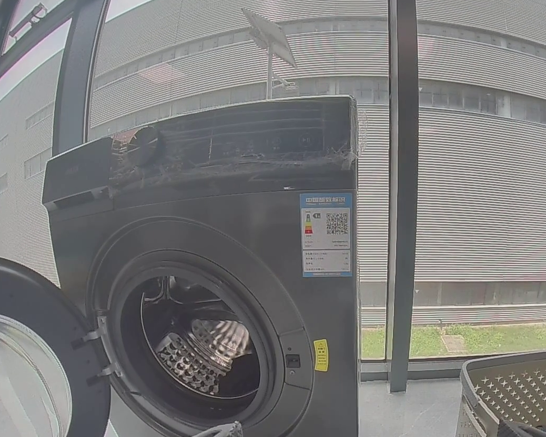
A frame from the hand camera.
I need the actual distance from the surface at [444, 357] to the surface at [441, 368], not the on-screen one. 61 mm
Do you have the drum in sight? yes
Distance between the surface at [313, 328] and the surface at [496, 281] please 916 mm
